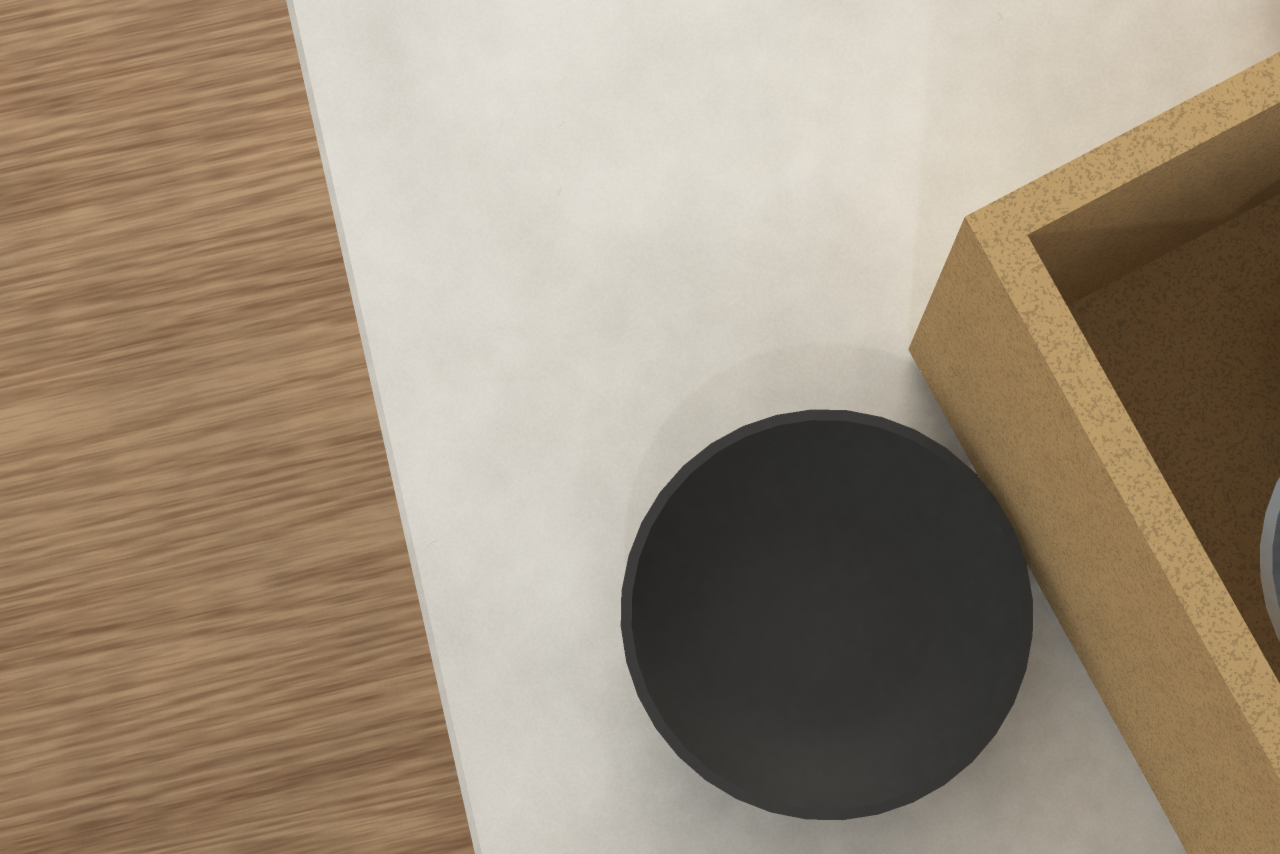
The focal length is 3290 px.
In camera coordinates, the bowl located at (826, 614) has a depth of 918 millimeters.
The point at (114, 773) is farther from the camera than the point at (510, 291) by 634 millimeters.
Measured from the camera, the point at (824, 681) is 916 millimeters away.
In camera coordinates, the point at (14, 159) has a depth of 1619 millimeters.
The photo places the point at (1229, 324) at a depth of 931 millimeters.
